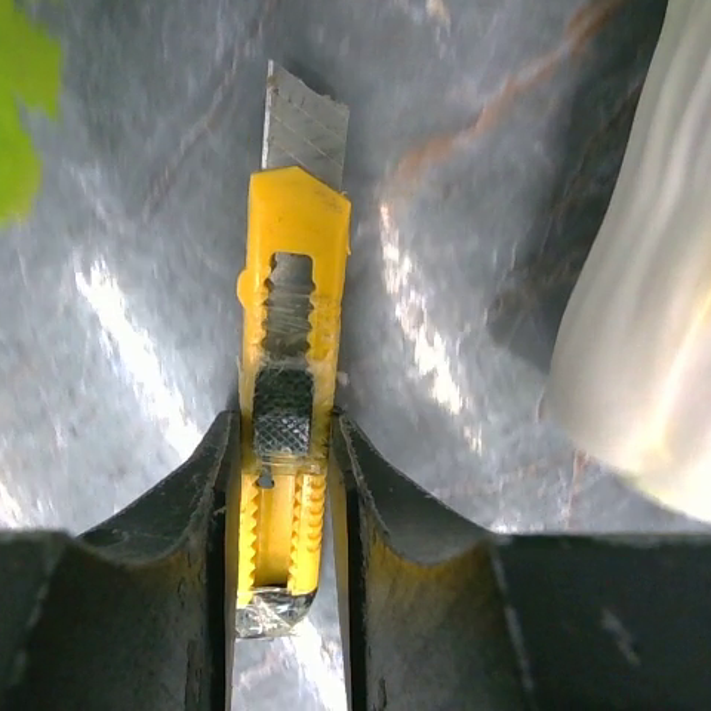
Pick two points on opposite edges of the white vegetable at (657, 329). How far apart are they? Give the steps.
Real size ≈ 8.3 cm
Edge pixels: (657, 46), (657, 502)
Apparent size = 502 - 46 = 456 px
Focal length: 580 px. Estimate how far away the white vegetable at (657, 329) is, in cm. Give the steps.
Depth = focal length · real size / apparent size = 580 · 8.3 / 456 = 10.6 cm
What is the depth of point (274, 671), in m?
0.180
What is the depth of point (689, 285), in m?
0.095
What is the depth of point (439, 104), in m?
0.125
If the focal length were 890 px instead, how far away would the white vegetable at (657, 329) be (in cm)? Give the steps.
Depth = focal length · real size / apparent size = 890 · 8.3 / 456 = 16.2 cm
